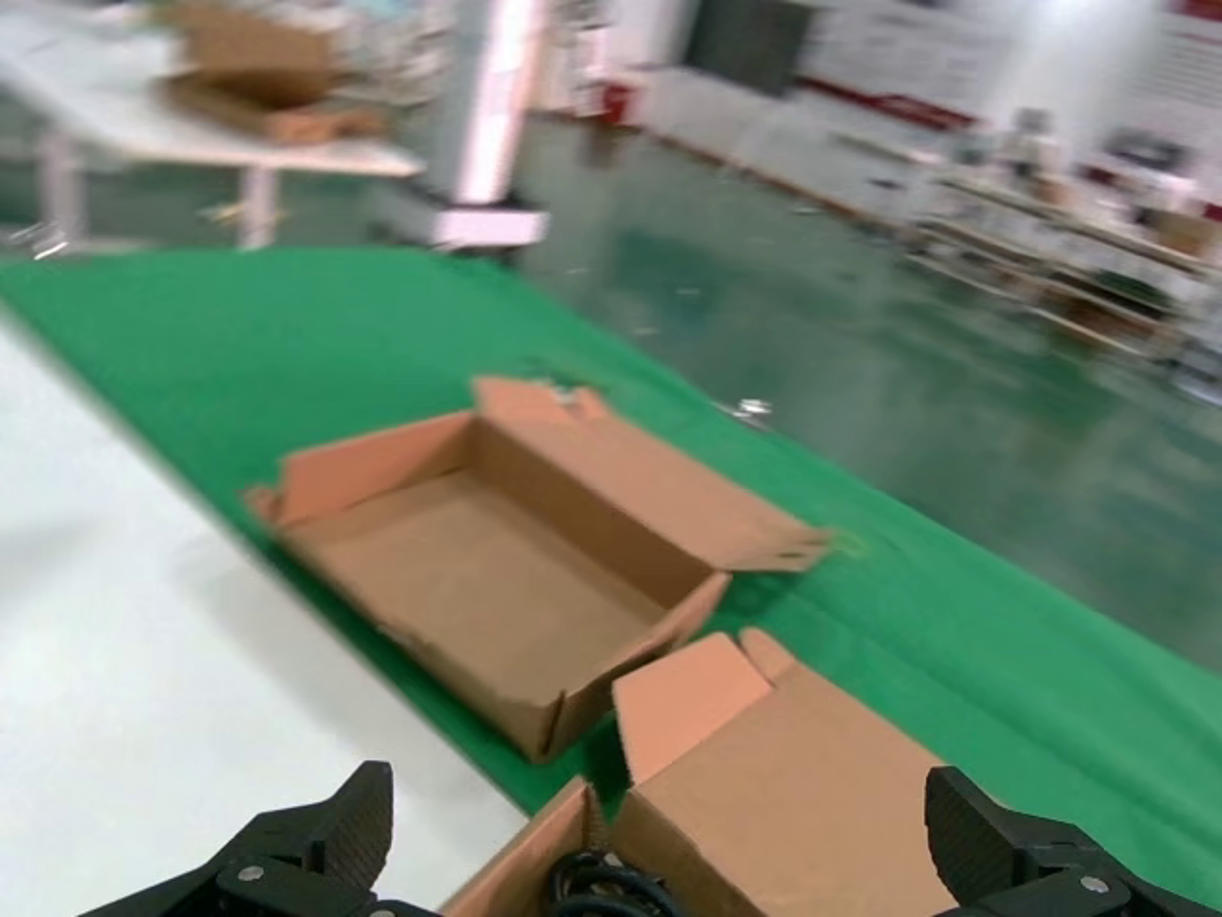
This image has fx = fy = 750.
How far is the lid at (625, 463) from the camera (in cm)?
63.2
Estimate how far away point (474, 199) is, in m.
3.182
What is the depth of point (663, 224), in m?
5.241
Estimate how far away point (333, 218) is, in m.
3.486
